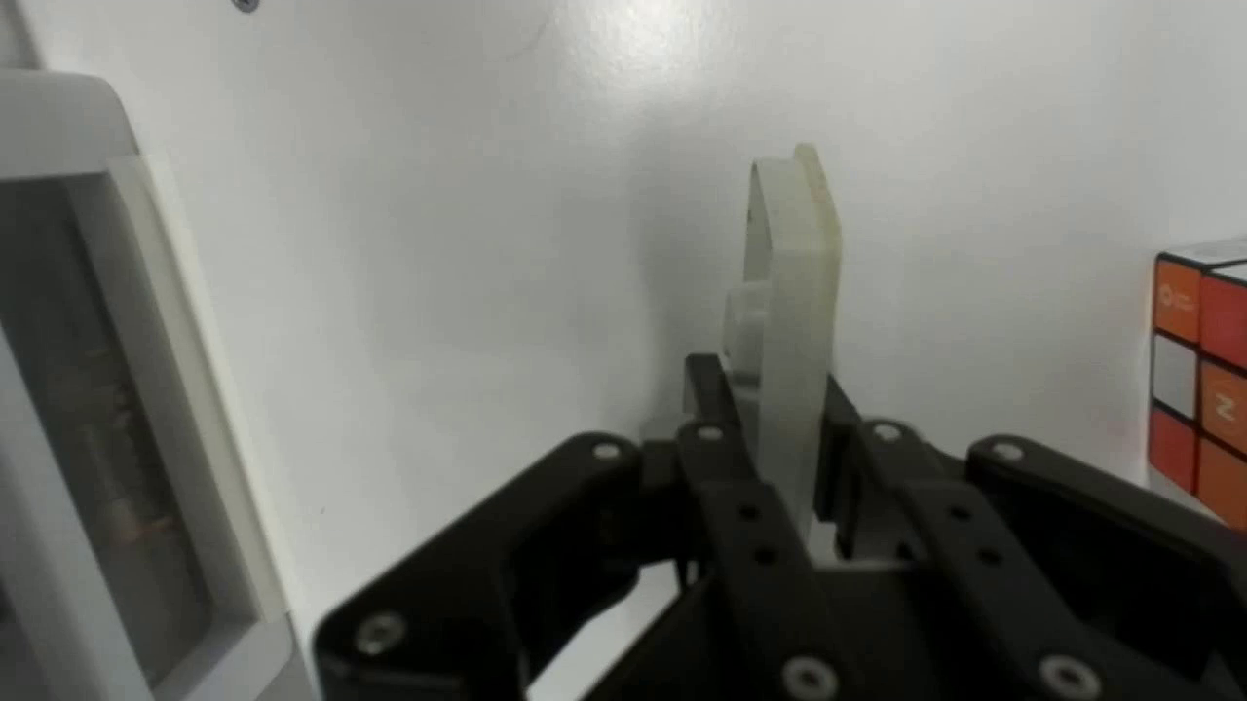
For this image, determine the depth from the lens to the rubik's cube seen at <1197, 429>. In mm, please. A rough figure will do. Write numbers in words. One hundred sixty-six millimetres.
